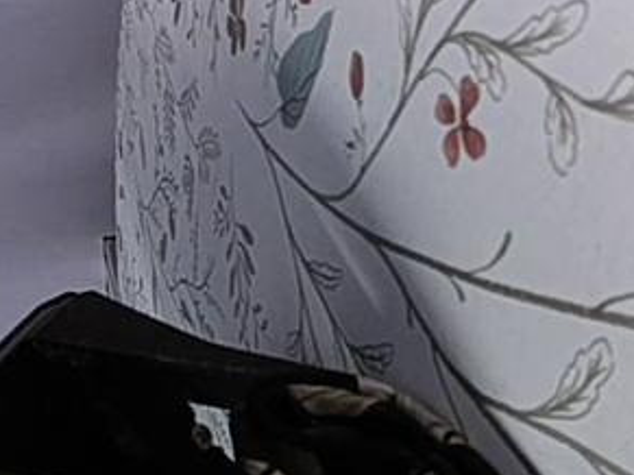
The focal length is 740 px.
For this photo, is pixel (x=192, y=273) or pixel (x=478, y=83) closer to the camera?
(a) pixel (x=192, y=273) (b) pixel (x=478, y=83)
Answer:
b
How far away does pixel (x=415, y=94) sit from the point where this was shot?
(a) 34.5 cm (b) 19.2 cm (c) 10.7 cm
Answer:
c
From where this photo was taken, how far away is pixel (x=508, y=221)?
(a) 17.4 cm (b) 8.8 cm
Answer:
b
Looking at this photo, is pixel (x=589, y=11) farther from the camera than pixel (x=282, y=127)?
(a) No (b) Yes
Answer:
a
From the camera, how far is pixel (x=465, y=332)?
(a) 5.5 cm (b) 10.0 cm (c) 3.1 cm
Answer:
b
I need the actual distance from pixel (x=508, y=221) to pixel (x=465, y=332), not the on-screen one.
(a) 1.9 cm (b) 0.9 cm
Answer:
a
